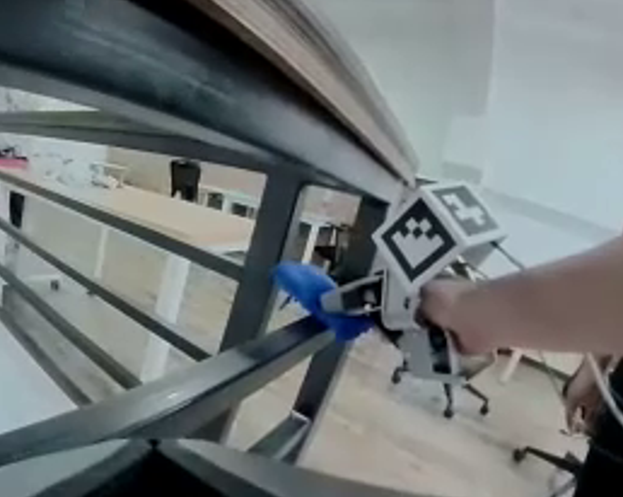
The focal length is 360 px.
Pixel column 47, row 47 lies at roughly 12.6 centimeters from the camera.
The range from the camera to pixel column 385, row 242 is 37.5 centimeters.
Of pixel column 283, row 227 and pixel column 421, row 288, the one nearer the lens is pixel column 421, row 288.
